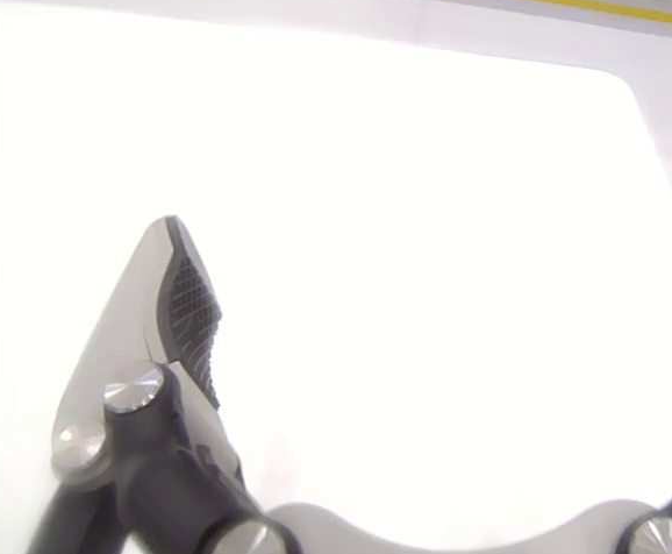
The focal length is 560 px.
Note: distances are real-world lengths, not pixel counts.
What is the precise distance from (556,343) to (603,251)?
0.08m

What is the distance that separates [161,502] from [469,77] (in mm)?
465

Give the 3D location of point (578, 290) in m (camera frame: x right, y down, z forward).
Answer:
(0.147, 0.011, 0.334)

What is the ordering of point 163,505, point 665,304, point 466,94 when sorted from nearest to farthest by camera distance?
point 163,505 → point 665,304 → point 466,94

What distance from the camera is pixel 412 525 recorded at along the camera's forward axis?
0.27 m

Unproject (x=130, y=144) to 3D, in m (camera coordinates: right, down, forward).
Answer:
(-0.144, -0.094, 0.426)

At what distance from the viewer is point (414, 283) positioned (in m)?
0.34

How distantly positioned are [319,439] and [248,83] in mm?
304

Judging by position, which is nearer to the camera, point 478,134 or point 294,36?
point 478,134

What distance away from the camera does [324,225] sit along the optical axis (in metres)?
0.38

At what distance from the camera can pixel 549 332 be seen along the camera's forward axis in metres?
0.32

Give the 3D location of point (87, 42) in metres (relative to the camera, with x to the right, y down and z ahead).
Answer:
(-0.212, -0.200, 0.507)

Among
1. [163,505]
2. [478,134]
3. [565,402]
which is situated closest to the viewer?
[163,505]

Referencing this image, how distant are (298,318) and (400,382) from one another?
0.227ft

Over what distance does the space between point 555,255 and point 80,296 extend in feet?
0.91

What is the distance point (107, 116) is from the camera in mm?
446

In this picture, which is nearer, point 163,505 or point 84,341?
point 163,505

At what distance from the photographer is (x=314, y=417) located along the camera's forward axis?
11.80 inches

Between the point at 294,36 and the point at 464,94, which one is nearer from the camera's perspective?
the point at 464,94

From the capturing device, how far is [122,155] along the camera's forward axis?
420 millimetres

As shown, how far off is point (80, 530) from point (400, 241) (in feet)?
0.94

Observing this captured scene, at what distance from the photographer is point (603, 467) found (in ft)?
0.89

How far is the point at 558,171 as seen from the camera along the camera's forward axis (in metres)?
0.40
